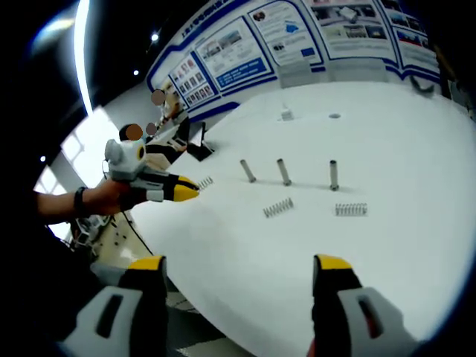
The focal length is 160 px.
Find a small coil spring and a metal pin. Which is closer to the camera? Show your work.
Small coil spring: pixel (286, 204), depth: about 26.3 cm
Metal pin: pixel (248, 172), depth: about 33.7 cm
Compare the depths: 26.3 < 33.7
Answer: small coil spring
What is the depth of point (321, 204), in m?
0.230
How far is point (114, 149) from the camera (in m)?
0.191
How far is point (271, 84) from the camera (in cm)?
196.6
